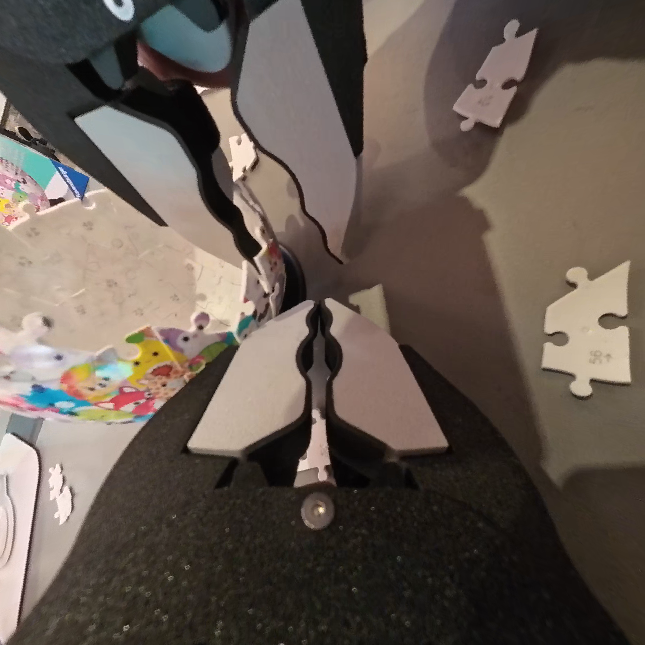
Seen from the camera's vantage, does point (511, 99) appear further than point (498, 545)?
Yes

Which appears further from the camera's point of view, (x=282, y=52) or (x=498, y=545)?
(x=282, y=52)

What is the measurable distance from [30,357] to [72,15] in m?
0.081

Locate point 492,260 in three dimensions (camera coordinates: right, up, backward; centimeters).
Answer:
(7.3, 2.7, -11.6)

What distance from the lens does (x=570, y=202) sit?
0.342ft

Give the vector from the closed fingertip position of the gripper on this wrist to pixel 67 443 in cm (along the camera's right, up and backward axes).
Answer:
(-29.1, -14.8, -16.6)

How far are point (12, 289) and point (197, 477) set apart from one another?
0.149 m

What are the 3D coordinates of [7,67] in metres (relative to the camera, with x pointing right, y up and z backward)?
(-0.082, 0.066, -0.070)

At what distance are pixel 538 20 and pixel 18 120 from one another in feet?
17.567

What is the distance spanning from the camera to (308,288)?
0.163m

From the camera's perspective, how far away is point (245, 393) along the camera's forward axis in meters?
0.077

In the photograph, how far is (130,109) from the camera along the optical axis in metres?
0.078

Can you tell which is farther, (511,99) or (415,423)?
(511,99)

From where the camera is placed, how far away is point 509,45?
118mm

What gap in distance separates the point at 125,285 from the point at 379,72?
0.648ft

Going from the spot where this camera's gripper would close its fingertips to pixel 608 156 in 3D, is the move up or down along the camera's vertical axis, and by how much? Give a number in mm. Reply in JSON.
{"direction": "up", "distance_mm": 52}

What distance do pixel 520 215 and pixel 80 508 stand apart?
0.434 meters

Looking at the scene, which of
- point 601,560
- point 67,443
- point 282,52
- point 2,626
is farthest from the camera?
point 2,626

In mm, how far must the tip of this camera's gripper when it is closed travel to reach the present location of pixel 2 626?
581

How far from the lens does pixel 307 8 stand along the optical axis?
6.2 cm

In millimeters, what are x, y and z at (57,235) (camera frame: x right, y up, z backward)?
(-139, 46, -142)

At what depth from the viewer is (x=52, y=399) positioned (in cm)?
8.1

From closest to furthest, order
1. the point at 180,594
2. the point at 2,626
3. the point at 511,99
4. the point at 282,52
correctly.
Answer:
the point at 180,594
the point at 282,52
the point at 511,99
the point at 2,626

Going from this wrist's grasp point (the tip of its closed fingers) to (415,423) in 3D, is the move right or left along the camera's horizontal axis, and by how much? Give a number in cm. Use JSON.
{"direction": "right", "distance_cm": 2.5}

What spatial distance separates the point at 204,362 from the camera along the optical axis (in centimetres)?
9.5

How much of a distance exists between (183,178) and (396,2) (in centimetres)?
17.0

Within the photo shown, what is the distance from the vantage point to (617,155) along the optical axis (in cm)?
9.9
